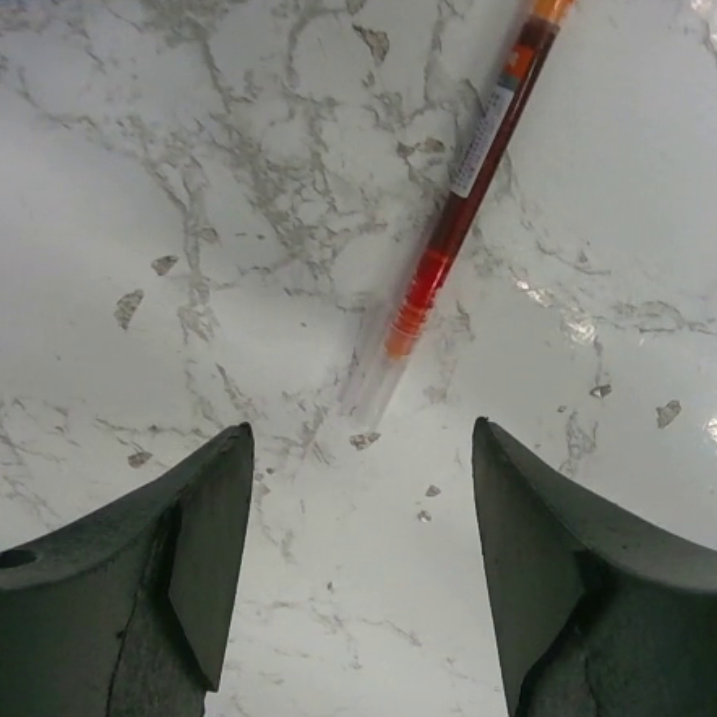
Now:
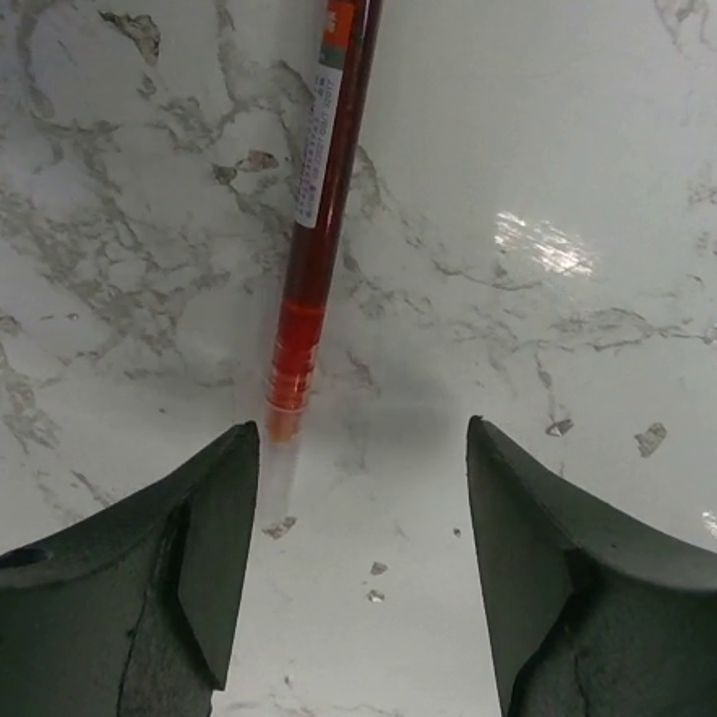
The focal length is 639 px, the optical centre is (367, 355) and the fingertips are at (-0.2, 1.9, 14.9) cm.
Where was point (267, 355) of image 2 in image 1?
[401, 290]
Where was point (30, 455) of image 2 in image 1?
[187, 344]
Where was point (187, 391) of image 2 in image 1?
[327, 312]
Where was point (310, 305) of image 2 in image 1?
[446, 256]
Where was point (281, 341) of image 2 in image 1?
[417, 279]
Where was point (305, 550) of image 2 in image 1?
[379, 464]
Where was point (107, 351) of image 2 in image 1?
[277, 269]
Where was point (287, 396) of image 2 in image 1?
[410, 323]
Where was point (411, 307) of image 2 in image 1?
[512, 274]
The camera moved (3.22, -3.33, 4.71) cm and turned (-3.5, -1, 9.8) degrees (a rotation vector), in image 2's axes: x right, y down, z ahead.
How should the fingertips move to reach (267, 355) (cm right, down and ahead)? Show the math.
Same point in image 1: (401, 290)
Lens distortion: small
With the camera's turn undone = (401, 290) rotated by (3.5, 1, -9.8) degrees = (397, 245)
Parallax in x = 397 - 267 = 130 px
Pixels from centre = 397 - 367 = 30 px
Depth = (focal length * move right - pixels from centre * move ahead) / parallax = (639 * 3.22 - 30 * 4.71) / 130 = (2057.58 - 141.3) / 130 = 1916.28 / 130 = 14.7 cm
Right of the camera = (x - centre x) * depth / focal length = (267 - 367) * 14.7 / 639 = -2.3 cm
Down from the camera = (y - centre y) * depth / focal length = (355 - 355) * 14.7 / 639 = 0.0 cm
Offset = (right, down, depth) - fingertips = (-2.3, 0.0, 14.7) - (-0.2, 1.9, 14.9) = (-2.1, -1.9, -0.2) cm
Is that point where the fingertips would close? maybe
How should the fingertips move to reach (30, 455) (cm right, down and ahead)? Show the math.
Same point in image 1: (187, 344)
Lens distortion: small
With the camera's turn undone = (187, 344) rotated by (3.5, 1, -9.8) degrees = (196, 335)
Parallax in x = 196 - 30 = 166 px
Pixels from centre = 196 - 367 = -171 px
Depth = (focal length * move right - pixels from centre * move ahead) / parallax = (639 * 3.22 - (-171) * 4.71) / 166 = (2057.58 - (-805.41)) / 166 = 2862.99 / 166 = 17.2 cm
Right of the camera = (x - centre x) * depth / focal length = (30 - 367) * 17.2 / 639 = -9.1 cm
Down from the camera = (y - centre y) * depth / focal length = (455 - 355) * 17.2 / 639 = 2.7 cm
Offset = (right, down, depth) - fingertips = (-9.1, 2.7, 17.2) - (-0.2, 1.9, 14.9) = (-8.9, 0.8, 2.3) cm
Is that point where the fingertips would close? no
